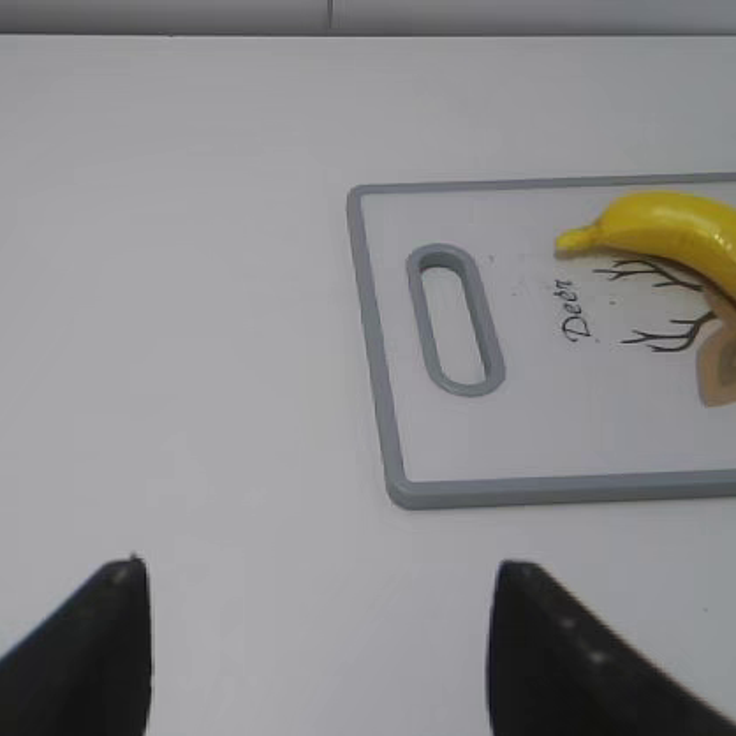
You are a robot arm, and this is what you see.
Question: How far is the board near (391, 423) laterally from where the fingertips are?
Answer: 39 millimeters to the right

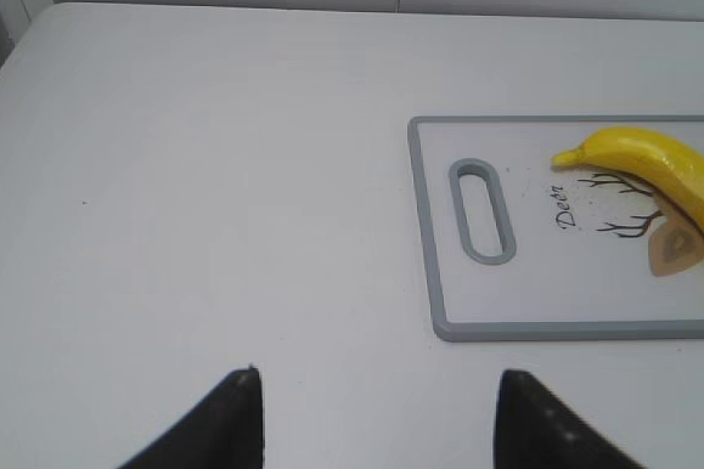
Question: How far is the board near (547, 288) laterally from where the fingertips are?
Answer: 122 millimeters to the right

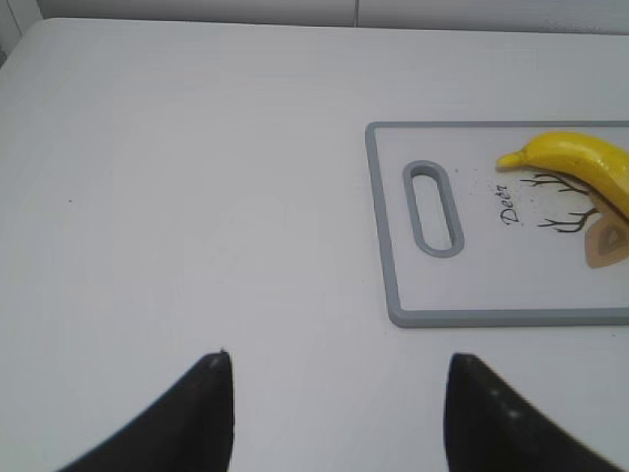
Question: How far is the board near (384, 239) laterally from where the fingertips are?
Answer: 41 millimeters to the right

